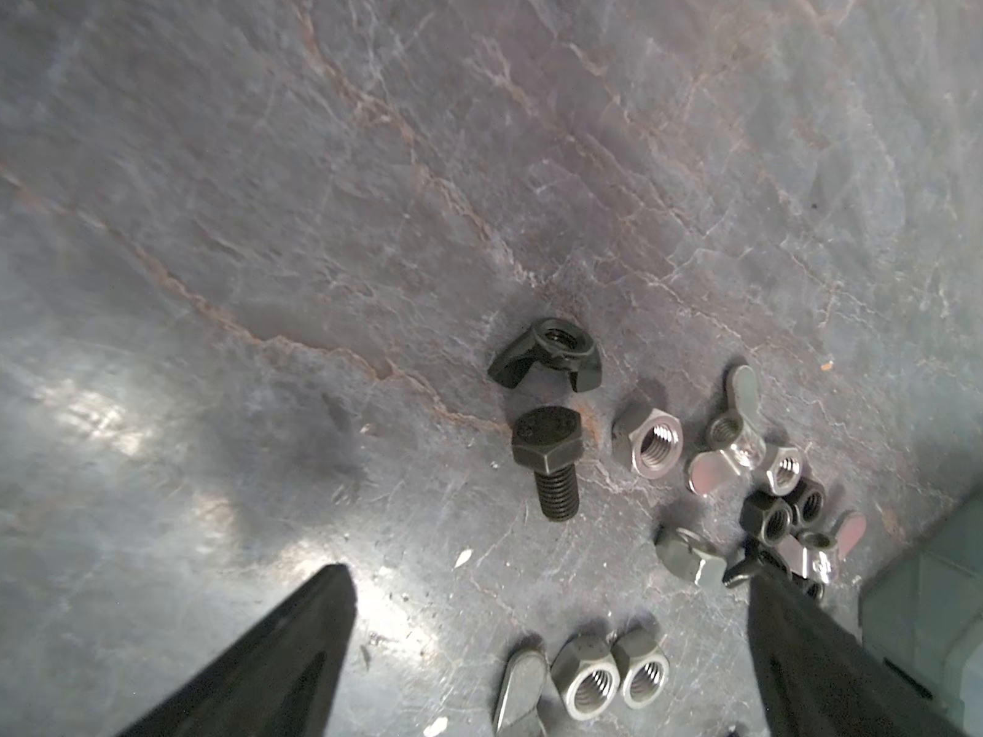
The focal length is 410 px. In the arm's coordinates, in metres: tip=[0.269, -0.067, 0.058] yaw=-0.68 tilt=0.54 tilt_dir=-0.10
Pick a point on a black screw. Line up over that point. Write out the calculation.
Black screw: at (547, 431)
Going straight down, the gripper lands at: (481, 497)
Gap right in the picture ~ 0.017 m
Gap up in the picture ~ 0.023 m
Picture right, in the arm's axes = (cos(yaw), sin(yaw)) = (cos(-0.68), sin(-0.68)) = (0.778, -0.629)
Picture up, in the arm's axes = (-sin(yaw), cos(yaw)) = (0.629, 0.778)
Move = gap right * picture right + gap up * picture up = 0.017 * (0.778, -0.629) + 0.023 * (0.629, 0.778) = (0.028, 0.007) m
New position = tip + move = (0.269, -0.067) + (0.028, 0.007) = (0.297, -0.060) m
Length of the move = sqrt(0.028**2 + 0.007**2) = 0.029 m
Lined up before moving (within 0.02 m)? 0.029 >= 0.02, so no
